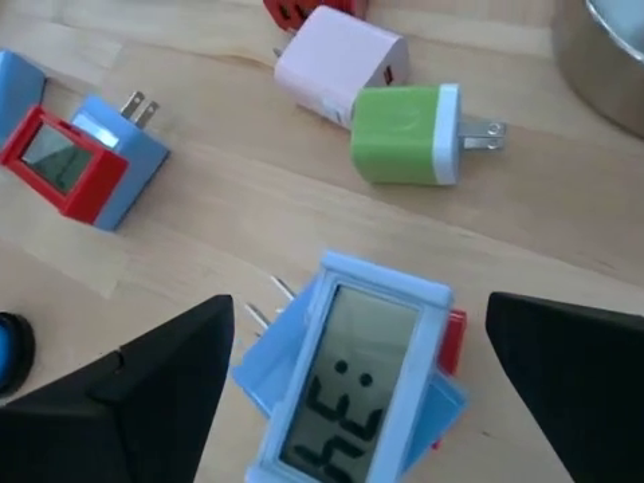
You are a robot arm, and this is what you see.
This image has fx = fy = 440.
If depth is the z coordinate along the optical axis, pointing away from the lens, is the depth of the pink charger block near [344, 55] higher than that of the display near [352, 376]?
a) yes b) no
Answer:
a) yes
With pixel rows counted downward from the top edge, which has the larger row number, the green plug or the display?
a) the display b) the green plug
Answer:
a) the display
